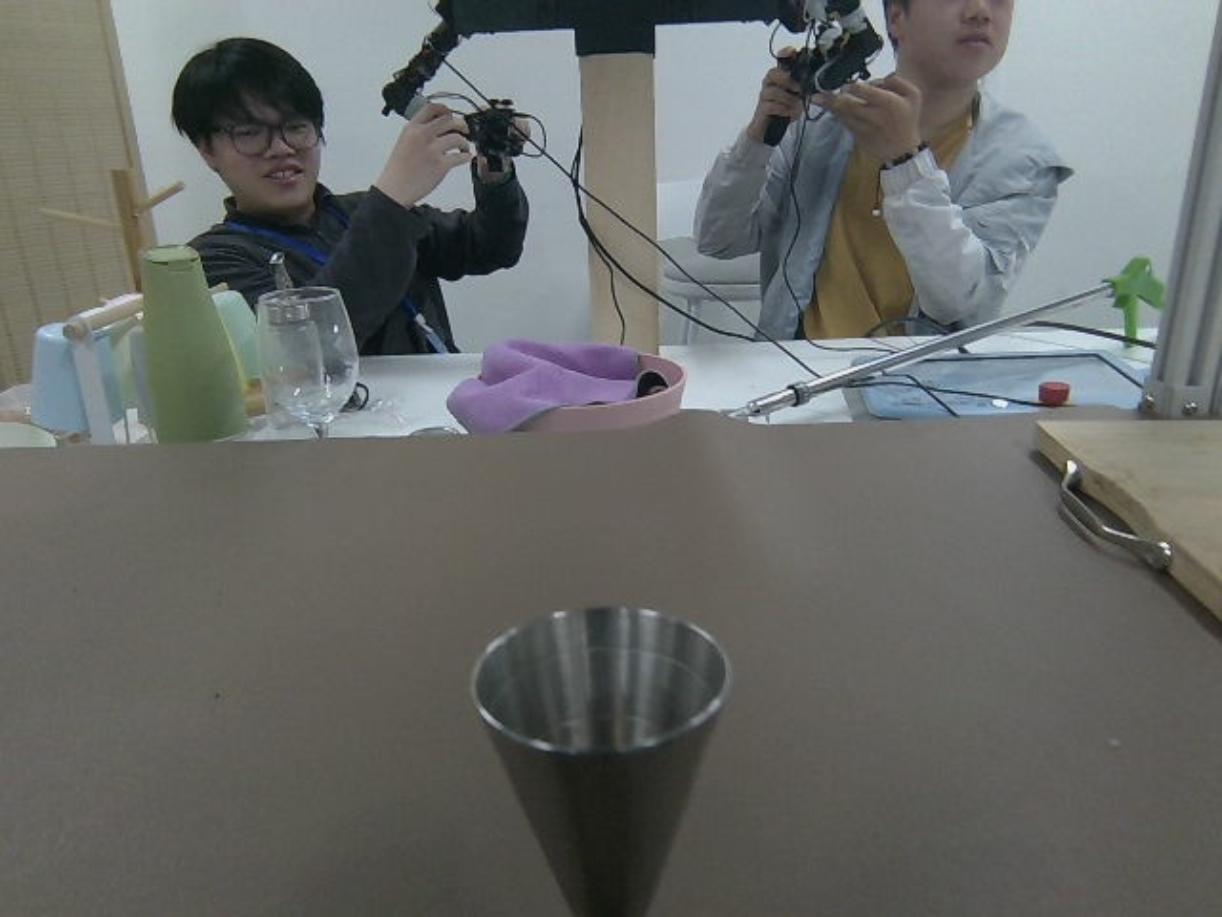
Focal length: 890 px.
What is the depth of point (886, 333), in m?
1.332
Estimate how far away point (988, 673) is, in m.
0.351
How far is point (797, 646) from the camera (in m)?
0.373
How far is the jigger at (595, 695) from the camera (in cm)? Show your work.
Actual span ≈ 4.7 cm
Edge pixels: (540, 845), (627, 608)
Apparent span = √((627 - 540)² + (845 - 608)²) = 252 px
Distance = focal length × actual span / apparent span = 890 × 4.7 / 252 = 16.6 cm
